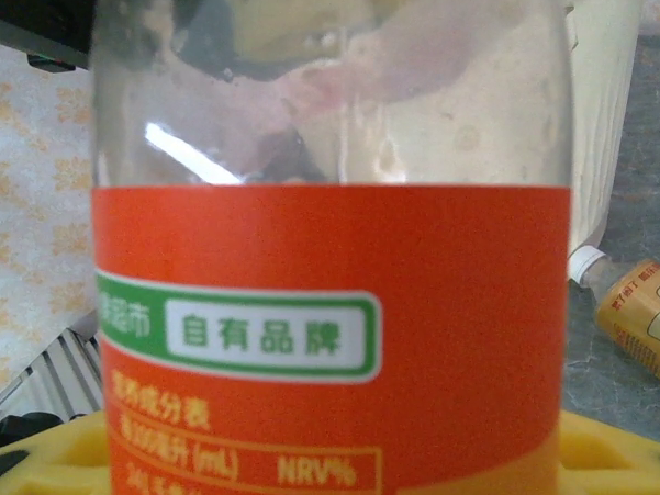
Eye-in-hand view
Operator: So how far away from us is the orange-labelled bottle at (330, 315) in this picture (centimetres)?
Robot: Approximately 4.0 cm.
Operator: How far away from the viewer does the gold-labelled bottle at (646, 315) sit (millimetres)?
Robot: Close to 271 mm.
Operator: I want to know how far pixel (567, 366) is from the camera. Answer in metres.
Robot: 0.331 m.
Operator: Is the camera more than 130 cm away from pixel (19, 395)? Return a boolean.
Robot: false
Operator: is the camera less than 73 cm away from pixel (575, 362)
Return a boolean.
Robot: true
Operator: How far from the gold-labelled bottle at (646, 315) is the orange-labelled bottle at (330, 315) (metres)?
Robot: It's about 0.312 m.
